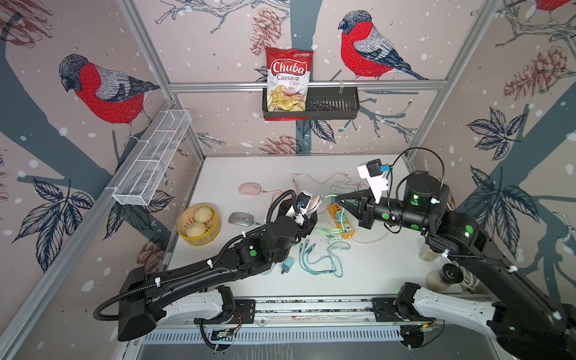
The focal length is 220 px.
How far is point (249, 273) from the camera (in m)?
0.513
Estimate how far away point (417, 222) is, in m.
0.449
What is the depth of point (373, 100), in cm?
104.3
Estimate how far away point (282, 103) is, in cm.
88.5
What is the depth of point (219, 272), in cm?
46.8
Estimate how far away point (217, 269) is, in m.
0.470
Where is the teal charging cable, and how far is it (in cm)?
(325, 265), 85.1 cm
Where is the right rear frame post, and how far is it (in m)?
(419, 132), 1.143 m
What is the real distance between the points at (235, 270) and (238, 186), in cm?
66.0
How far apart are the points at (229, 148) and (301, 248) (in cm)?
69.5
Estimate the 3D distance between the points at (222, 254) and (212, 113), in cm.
79.1
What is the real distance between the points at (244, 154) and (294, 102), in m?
0.523
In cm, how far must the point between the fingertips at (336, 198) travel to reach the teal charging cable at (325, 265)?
41.5
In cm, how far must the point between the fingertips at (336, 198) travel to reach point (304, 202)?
8.2
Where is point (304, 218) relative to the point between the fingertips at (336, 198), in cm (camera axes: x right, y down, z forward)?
-8.2, 4.9, -0.3
